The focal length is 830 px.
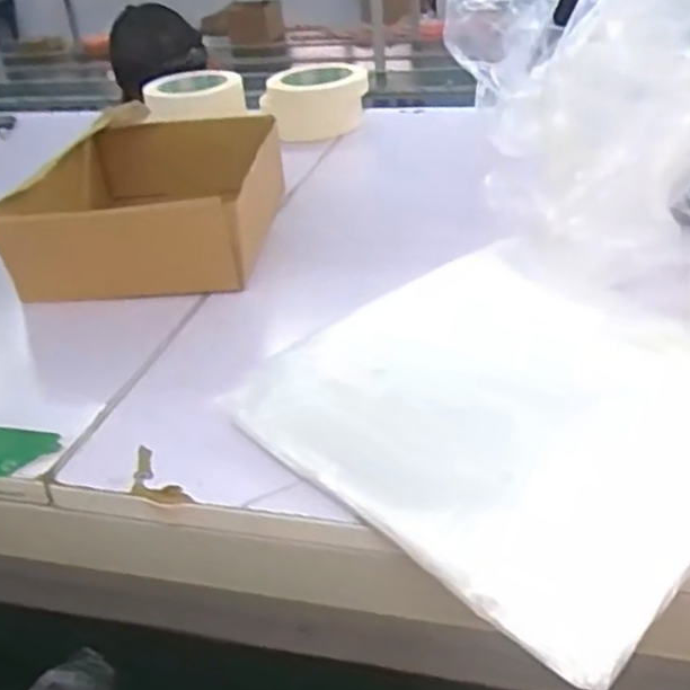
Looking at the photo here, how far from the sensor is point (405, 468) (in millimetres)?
389

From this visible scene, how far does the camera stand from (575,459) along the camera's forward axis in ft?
1.222

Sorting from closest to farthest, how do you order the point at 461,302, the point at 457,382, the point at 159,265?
1. the point at 457,382
2. the point at 461,302
3. the point at 159,265

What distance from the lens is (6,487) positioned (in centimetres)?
43.7

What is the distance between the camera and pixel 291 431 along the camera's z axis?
1.382ft

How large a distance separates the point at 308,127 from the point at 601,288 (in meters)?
0.446

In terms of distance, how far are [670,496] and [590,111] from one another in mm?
316

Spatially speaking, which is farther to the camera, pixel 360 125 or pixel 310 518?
pixel 360 125

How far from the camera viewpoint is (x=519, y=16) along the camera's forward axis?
71.8 centimetres

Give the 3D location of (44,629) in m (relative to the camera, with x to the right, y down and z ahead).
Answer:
(-0.358, 0.339, 0.995)

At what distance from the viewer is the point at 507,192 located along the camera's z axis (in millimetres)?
608

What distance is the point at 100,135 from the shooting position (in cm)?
69.4

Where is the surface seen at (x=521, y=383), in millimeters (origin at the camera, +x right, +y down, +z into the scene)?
(88, 19, 414)

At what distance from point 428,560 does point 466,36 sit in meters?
0.503

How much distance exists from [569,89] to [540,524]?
1.101 ft

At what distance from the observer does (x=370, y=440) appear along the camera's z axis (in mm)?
405

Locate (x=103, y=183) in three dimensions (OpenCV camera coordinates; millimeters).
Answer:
(-217, -145, 742)

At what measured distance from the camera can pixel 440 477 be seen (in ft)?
1.253

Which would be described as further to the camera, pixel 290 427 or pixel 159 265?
pixel 159 265

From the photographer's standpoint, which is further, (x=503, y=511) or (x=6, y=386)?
(x=6, y=386)

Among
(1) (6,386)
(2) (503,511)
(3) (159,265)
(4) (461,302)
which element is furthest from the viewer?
(1) (6,386)

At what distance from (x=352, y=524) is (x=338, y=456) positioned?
3.5 cm
